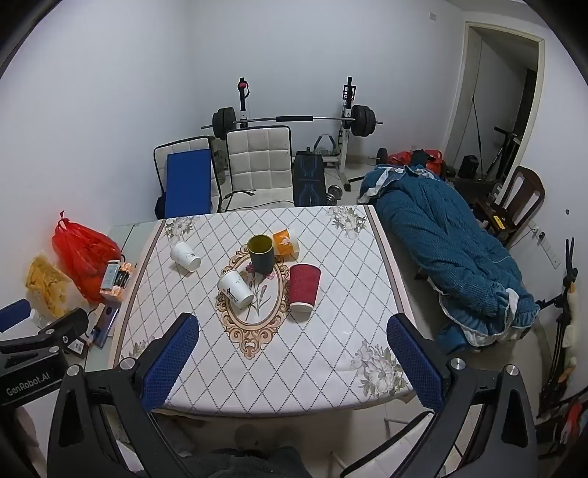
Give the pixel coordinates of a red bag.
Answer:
[83, 252]

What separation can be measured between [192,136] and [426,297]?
235.8cm

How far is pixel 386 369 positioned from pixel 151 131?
166.4 cm

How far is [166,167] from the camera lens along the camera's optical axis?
4.078ft

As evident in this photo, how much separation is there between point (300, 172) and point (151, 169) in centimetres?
131.4

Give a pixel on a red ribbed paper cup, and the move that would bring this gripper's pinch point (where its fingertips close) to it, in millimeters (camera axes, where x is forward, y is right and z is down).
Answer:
(303, 288), offset (429, 29, 58)

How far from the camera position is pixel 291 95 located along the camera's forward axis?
6.114ft

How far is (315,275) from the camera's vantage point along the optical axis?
1.913ft

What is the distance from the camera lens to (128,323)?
54.1 cm

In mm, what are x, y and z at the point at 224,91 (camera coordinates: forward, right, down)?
(1749, -657, -1546)

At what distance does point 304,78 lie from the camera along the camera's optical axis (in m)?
1.727

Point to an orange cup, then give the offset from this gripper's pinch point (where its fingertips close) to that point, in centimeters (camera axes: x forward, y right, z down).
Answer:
(286,242), offset (53.3, -1.7, -5.9)

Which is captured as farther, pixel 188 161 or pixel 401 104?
pixel 401 104

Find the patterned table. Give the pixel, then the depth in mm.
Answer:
(331, 368), 484 mm

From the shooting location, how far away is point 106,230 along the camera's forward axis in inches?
31.18

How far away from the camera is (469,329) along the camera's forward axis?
844 millimetres

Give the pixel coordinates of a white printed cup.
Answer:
(235, 289)

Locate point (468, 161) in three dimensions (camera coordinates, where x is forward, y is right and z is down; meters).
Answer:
(2.265, 2.469, -1.224)

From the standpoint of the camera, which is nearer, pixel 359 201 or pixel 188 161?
pixel 188 161

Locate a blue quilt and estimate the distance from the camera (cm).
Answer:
[452,250], 110.2 cm

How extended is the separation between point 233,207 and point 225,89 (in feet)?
4.555

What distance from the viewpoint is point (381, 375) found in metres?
0.462

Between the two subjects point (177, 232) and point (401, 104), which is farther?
point (401, 104)
